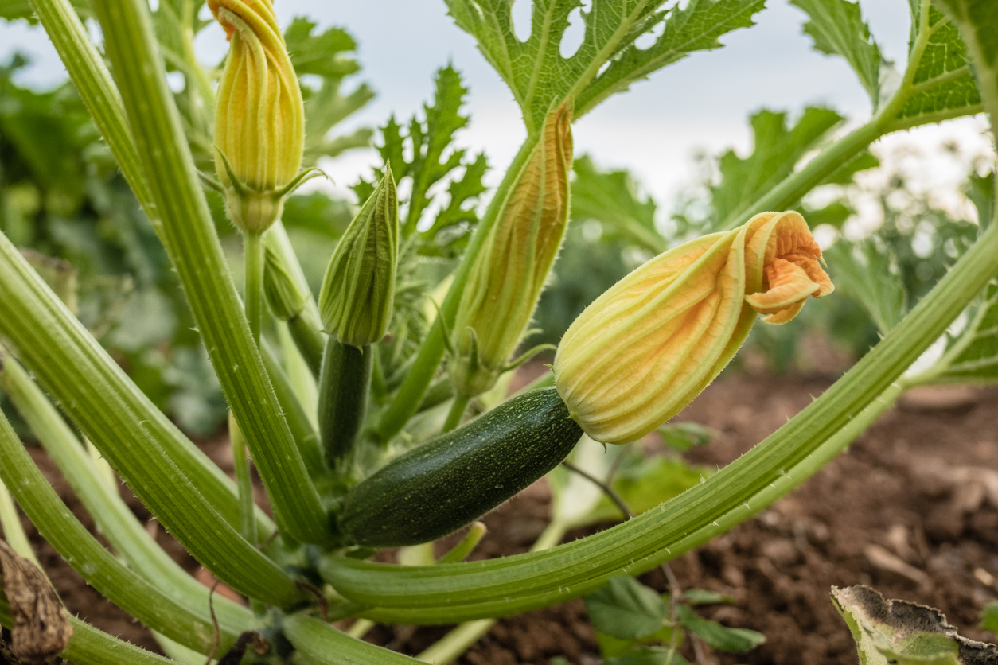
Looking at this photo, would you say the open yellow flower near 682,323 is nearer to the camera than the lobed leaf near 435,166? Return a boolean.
True
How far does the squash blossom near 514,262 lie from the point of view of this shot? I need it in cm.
44.5
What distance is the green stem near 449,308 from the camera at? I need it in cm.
49.2
